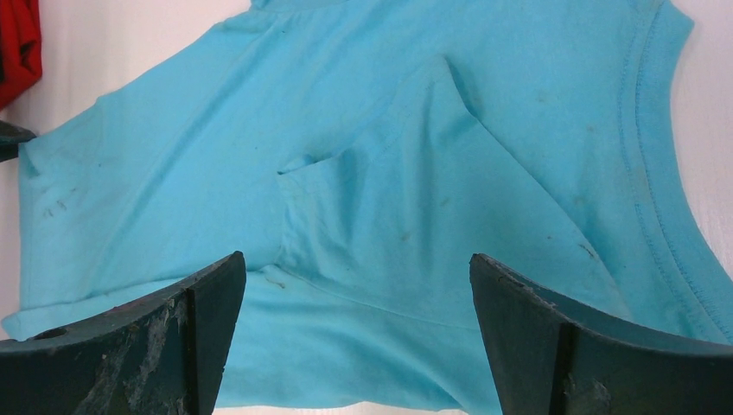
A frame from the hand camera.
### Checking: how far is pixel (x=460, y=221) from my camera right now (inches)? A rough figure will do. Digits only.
9

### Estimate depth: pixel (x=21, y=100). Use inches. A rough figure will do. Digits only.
19

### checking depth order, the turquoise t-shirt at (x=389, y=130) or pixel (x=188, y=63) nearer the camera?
turquoise t-shirt at (x=389, y=130)

